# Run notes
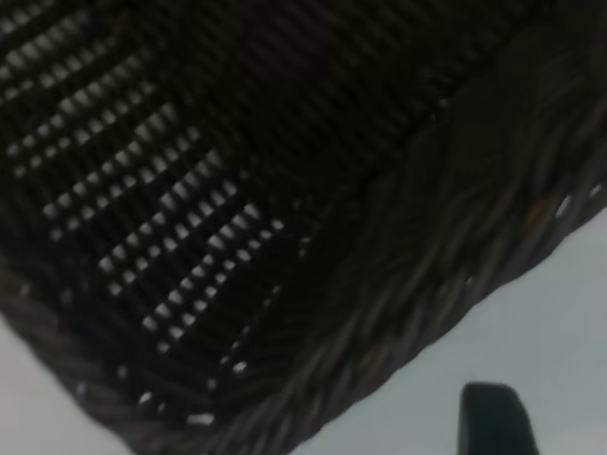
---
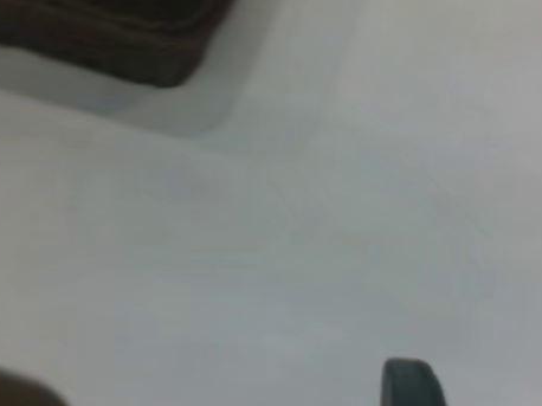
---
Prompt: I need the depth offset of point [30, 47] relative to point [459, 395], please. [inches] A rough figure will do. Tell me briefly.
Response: By about 3 in.

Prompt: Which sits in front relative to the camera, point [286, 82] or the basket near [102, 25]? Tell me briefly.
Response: The basket near [102, 25].

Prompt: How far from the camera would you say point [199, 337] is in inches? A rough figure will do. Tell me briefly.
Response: 17 in or so.

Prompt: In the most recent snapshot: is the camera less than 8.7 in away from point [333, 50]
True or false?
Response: false

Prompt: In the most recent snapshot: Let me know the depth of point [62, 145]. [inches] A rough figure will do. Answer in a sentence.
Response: The camera is 20 in from point [62, 145].

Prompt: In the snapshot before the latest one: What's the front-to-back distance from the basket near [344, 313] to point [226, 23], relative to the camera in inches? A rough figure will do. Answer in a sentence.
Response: Point [226, 23] is 4 in farther back.

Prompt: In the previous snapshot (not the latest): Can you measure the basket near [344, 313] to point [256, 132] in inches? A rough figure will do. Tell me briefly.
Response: Close to 5 in.

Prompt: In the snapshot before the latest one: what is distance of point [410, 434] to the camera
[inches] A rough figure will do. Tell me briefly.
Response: Looks like 12 in.

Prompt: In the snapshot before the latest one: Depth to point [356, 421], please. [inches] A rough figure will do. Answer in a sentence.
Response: I'd say 12 in.

